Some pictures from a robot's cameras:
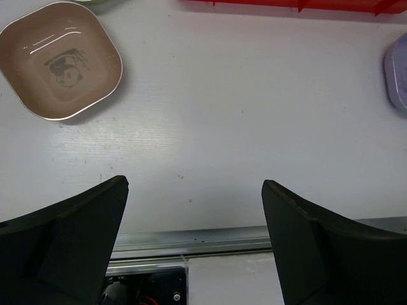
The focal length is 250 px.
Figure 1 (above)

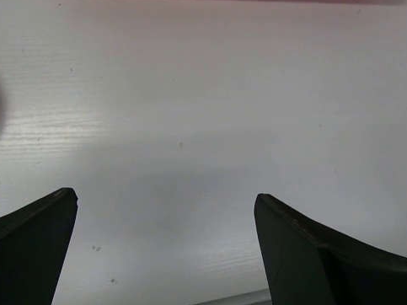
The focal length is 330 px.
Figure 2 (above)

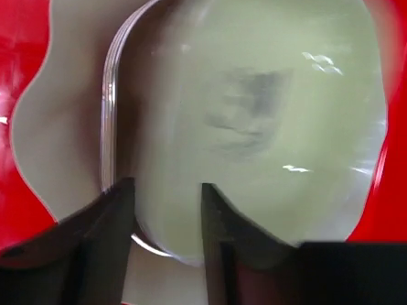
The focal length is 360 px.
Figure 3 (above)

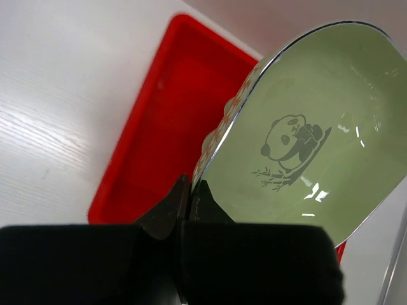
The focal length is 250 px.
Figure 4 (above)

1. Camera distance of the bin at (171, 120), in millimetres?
389
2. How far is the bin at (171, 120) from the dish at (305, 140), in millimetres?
234
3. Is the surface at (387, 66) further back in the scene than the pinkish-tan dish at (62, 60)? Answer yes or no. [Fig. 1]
Yes
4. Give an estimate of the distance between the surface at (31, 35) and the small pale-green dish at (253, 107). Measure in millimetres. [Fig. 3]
135
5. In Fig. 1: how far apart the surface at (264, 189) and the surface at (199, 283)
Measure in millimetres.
300
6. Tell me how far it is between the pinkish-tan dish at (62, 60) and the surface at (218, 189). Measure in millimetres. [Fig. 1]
300
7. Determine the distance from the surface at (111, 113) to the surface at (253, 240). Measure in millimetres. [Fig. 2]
222
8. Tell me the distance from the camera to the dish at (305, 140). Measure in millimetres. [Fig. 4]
199
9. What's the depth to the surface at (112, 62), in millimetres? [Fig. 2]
341
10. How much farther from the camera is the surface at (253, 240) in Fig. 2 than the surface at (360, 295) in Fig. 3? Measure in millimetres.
368
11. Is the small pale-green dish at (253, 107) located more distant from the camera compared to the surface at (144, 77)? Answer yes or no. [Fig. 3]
Yes
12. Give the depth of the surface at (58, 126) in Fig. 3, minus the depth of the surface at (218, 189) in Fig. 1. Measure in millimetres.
-236
